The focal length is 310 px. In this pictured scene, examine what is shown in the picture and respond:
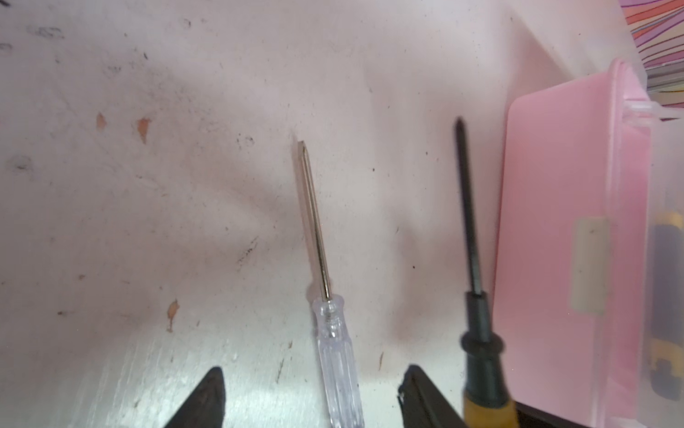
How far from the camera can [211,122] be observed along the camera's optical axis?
118 mm

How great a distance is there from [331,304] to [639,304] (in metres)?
0.274

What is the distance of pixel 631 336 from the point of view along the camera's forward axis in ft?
0.912

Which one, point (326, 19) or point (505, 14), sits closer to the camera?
point (326, 19)

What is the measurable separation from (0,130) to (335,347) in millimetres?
145

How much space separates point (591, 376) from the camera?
0.691ft

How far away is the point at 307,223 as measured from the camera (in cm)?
14.8

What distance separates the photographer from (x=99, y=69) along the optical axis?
9.3cm

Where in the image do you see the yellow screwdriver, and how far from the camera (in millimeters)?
(484, 371), 130 millimeters

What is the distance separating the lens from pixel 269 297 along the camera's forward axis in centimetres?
13.6

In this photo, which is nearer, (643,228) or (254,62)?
(254,62)

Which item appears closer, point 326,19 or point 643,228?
point 326,19

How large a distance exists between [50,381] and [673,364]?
0.386 m

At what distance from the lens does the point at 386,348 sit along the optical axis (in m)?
0.187

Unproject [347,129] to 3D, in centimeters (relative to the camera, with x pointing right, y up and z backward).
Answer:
(0.2, 4.2, -16.4)

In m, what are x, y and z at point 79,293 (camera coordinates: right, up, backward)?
(-0.085, -0.024, -0.091)

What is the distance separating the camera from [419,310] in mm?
206

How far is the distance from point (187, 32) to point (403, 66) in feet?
0.415

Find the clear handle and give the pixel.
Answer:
[337, 389]
